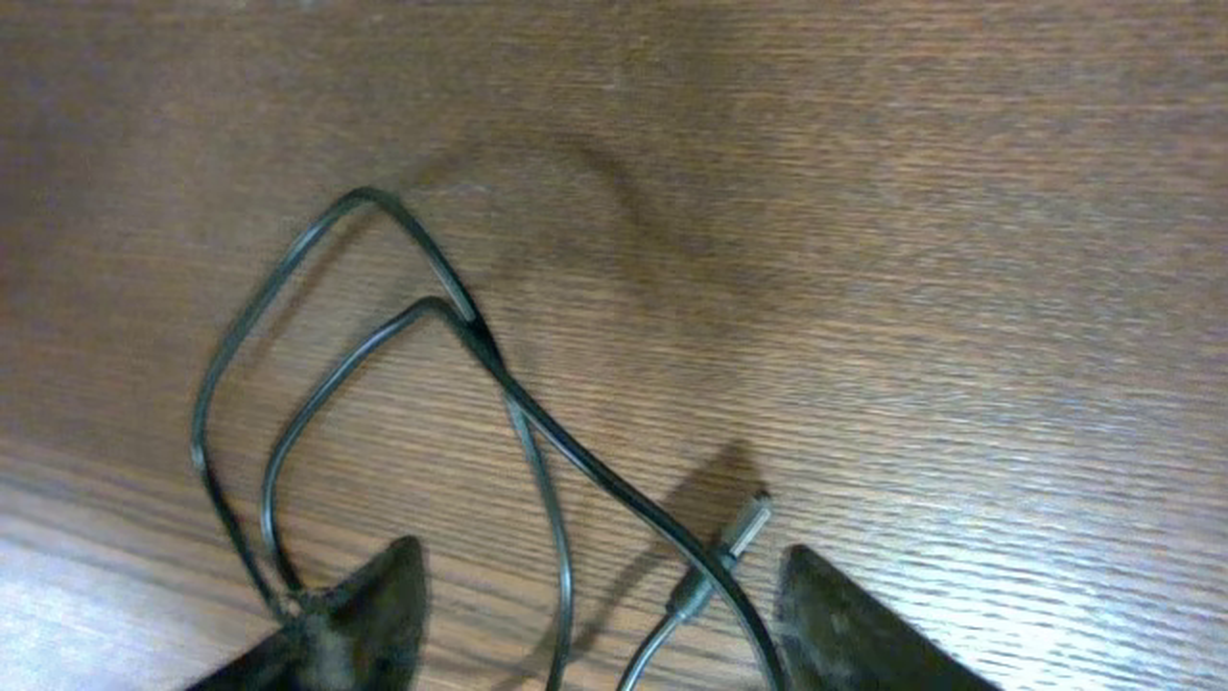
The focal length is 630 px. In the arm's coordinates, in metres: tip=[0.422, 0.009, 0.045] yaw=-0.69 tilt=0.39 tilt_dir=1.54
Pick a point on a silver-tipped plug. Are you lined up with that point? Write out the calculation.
Silver-tipped plug: at (739, 528)
Where the gripper would land: (663, 466)
Offset right in the picture ≈ 0.018 m
Offset up in the picture ≈ -0.012 m
Picture right, in the arm's axes = (cos(yaw), sin(yaw)) = (cos(-0.69), sin(-0.69)) = (0.771, -0.637)
Picture up, in the arm's axes = (-sin(yaw), cos(yaw)) = (0.637, 0.771)
Move = offset right * picture right + offset up * picture up = 0.018 * (0.771, -0.637) + (-0.012) * (0.637, 0.771) = (0.006, -0.021) m
Goal = tip + move = (0.422, 0.009) + (0.006, -0.021) = (0.428, -0.012) m
Distance to move = sqrt(0.006^2 + (-0.021)^2) = 0.022 m
Lined up (within 0.02 m)? 0.022 >= 0.02, so no
